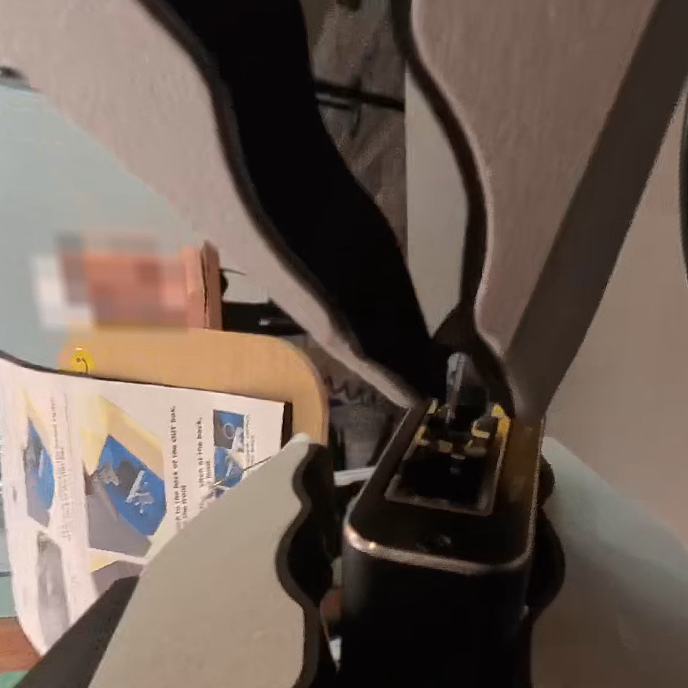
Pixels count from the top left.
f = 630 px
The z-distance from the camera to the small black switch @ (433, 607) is 7 centimetres.
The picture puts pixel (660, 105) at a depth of 5 centimetres.
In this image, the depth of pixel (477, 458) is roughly 8 centimetres.
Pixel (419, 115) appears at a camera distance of 69 centimetres.
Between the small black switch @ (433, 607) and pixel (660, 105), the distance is 5 centimetres.
